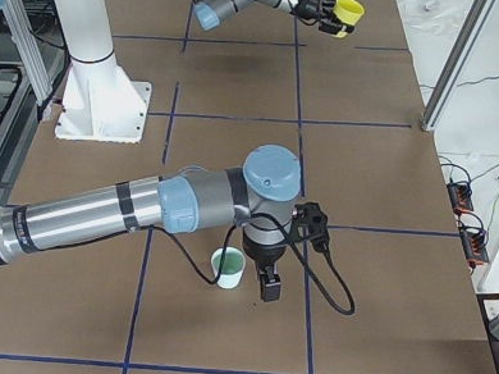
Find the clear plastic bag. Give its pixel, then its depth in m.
(431, 12), 1.953 m
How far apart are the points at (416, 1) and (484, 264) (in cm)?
130.9
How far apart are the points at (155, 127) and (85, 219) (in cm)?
77.6
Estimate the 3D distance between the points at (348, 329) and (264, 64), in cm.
99.0
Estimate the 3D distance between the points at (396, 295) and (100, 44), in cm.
98.0
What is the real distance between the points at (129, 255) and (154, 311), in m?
0.17
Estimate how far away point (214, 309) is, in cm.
110.1
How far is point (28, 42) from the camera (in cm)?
128.2
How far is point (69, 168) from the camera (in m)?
1.35
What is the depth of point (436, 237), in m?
1.22
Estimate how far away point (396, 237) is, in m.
1.22
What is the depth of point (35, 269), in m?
1.16
